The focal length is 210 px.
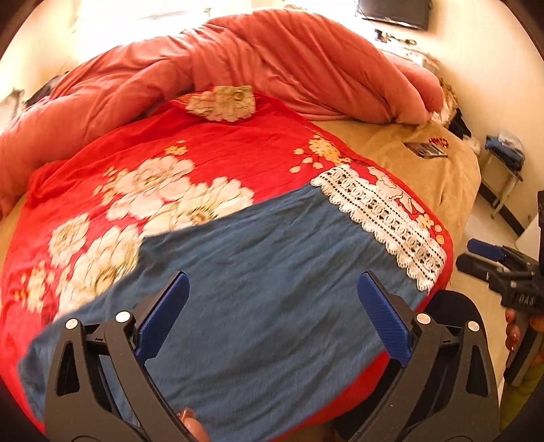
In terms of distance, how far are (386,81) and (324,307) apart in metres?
0.469

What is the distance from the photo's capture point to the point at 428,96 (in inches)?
17.81

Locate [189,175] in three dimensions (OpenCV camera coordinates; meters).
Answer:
(-0.135, -0.069, 0.324)

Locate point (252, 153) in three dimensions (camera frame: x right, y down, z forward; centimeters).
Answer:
(-3.5, -11.4, 36.6)

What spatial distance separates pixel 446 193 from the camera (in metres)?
0.293

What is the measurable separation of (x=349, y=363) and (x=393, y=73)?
1.710 feet

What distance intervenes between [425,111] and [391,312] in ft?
2.211

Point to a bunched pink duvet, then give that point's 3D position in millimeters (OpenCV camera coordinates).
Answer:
(272,58), at (3, -425, 445)

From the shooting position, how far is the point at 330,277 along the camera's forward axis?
0.616 ft

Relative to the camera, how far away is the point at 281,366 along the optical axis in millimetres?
136

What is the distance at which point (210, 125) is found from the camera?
0.432 m

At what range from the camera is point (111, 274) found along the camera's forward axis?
19.6 cm

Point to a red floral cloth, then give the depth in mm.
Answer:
(204, 153), 370 mm

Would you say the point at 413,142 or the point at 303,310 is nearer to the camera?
the point at 303,310

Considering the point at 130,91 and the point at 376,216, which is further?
the point at 130,91

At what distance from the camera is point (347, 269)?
19.4cm

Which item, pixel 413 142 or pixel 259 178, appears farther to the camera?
pixel 413 142

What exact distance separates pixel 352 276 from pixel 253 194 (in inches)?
6.76

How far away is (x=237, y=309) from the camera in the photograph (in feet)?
0.556

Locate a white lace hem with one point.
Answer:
(381, 218)
